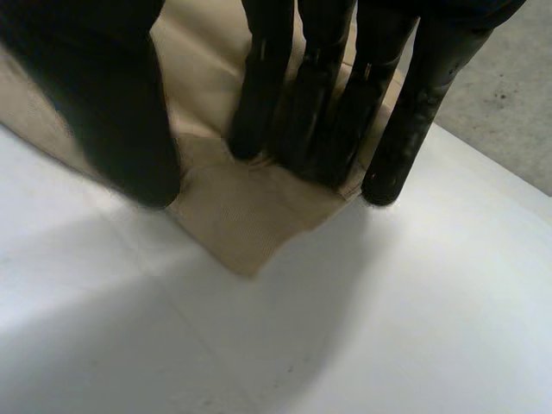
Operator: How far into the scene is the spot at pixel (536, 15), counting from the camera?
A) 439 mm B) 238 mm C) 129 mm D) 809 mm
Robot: A)
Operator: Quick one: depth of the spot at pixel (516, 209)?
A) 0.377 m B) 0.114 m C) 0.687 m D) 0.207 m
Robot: A)
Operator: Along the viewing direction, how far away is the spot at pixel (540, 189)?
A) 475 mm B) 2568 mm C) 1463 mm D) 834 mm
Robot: A)
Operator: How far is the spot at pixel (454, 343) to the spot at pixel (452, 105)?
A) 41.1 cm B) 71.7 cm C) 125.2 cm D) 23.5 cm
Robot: A)
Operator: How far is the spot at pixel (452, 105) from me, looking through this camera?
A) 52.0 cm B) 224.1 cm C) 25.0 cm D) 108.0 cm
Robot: A)
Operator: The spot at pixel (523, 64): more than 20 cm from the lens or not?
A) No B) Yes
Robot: B)
